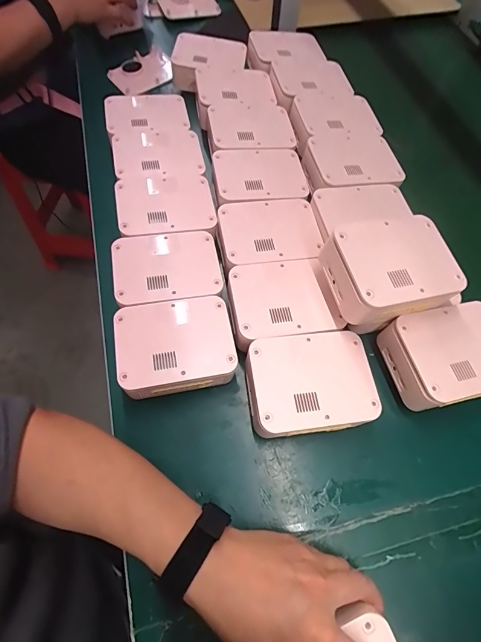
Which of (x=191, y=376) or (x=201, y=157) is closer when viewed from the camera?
(x=191, y=376)

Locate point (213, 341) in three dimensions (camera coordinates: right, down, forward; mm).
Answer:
(-31, 23, 387)

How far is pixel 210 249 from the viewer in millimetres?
441

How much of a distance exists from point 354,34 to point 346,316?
677mm

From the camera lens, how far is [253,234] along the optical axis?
43.2 cm

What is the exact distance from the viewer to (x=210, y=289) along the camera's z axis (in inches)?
16.26

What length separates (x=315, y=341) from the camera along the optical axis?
37.7 centimetres

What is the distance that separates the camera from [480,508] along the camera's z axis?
0.351m

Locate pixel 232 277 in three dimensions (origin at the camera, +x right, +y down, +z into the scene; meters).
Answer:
(-0.010, -0.052, 0.408)

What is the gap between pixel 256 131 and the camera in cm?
52.1

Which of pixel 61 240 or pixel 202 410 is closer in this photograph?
pixel 202 410

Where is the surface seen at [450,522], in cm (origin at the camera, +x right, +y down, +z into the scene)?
(21.0, 20.2, 34.6)

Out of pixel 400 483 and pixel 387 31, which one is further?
pixel 387 31

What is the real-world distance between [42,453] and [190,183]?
368mm

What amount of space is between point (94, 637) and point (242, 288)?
39.4cm

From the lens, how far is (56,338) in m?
1.421

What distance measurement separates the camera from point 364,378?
0.364 m

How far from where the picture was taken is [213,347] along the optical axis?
38.4 cm

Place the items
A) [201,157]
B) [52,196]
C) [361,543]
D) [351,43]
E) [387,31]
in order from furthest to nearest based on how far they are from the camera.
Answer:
[52,196] → [387,31] → [351,43] → [201,157] → [361,543]

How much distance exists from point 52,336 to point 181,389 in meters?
1.281

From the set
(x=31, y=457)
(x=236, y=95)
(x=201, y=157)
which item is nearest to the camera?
(x=31, y=457)

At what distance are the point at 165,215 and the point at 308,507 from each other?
384 millimetres

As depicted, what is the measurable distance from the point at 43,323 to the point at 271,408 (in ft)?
4.598
